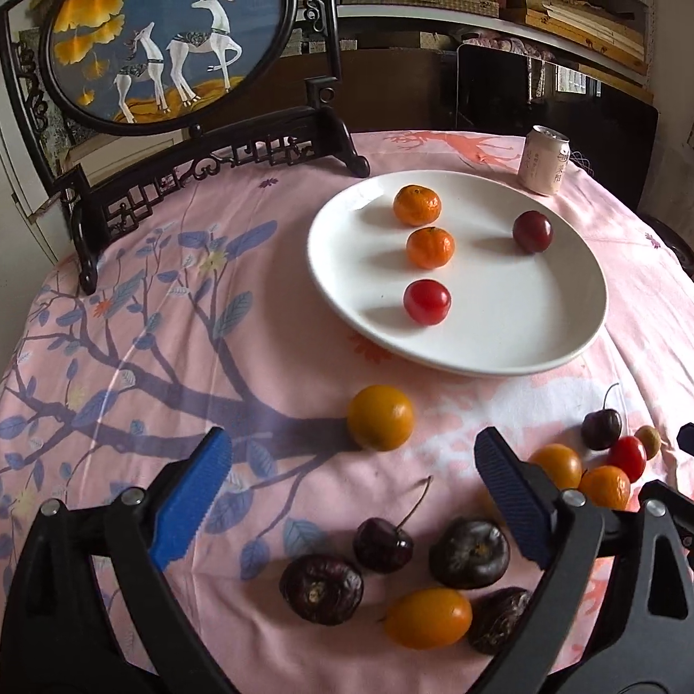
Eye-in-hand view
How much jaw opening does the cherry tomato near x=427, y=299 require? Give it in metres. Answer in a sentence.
It measures about 0.03 m.
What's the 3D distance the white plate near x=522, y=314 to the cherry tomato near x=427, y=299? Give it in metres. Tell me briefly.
Approximately 0.09 m.
